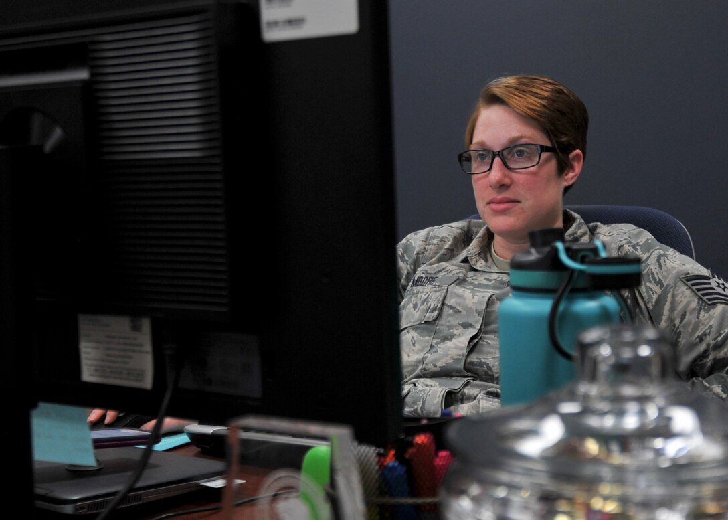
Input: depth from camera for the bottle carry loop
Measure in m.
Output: 1.35
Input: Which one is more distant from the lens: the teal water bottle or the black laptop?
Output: black laptop
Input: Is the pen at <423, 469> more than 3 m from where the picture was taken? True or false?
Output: False.
